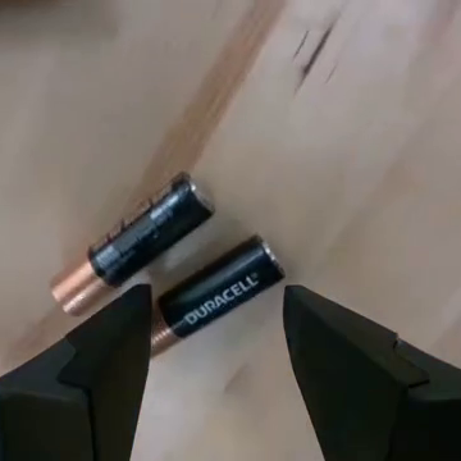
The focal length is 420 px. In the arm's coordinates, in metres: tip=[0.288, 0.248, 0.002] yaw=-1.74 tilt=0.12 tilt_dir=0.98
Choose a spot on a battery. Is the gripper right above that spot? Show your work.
Battery: at (170, 215)
Where the gripper would land: (224, 306)
Gap right in the image ≈ -0.013 m
Gap up in the image ≈ 0.025 m
Image right, in the arm's axes = (cos(yaw), sin(yaw)) = (cos(-1.74), sin(-1.74)) = (-0.168, -0.986)
Image up, in the arm's axes = (-sin(yaw), cos(yaw)) = (0.986, -0.168)
Move = gap right × image right + gap up × image up = -0.013 × (-0.168, -0.986) + 0.025 × (0.986, -0.168) = (0.027, 0.009) m
New position = tip + move = (0.288, 0.248) + (0.027, 0.009) = (0.315, 0.257) m
Length of the move = √(0.027² + 0.009²) = 0.028 m
Lined up (within 0.02 m)? 0.028 ≥ 0.02, so no
